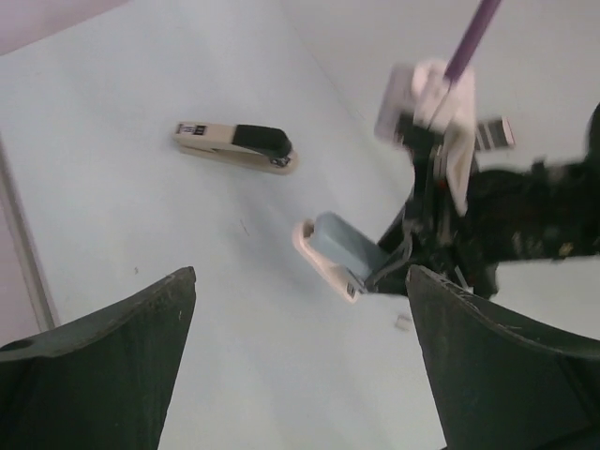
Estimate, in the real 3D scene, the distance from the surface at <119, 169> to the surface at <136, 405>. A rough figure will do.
43 cm
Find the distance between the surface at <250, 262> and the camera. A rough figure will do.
44 cm
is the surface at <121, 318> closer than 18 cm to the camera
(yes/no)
yes
